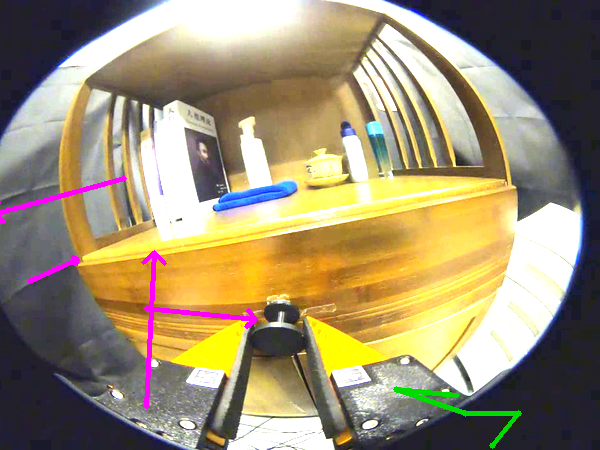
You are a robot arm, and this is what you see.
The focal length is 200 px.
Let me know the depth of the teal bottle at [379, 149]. about 495 millimetres
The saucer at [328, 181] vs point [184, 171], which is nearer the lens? point [184, 171]
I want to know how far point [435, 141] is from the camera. about 874 millimetres
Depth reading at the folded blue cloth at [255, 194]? about 471 millimetres
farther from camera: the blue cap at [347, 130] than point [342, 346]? yes
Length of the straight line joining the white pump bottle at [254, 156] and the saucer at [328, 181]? about 215 millimetres
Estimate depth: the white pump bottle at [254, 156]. about 523 millimetres
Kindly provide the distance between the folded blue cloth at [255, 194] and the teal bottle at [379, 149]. about 358 millimetres
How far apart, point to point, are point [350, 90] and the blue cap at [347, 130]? about 221 millimetres
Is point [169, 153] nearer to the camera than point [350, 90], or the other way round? point [169, 153]
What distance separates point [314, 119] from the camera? about 558 millimetres
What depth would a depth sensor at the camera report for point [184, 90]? about 341 millimetres
